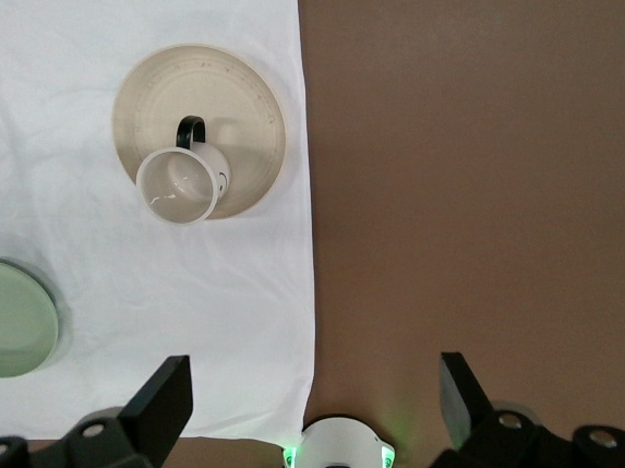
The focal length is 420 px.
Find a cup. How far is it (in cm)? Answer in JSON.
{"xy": [182, 179], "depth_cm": 57.5}
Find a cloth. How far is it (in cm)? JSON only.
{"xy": [146, 288], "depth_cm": 62.9}
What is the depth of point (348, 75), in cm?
54.4
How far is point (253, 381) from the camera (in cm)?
67.4
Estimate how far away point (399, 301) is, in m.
0.63
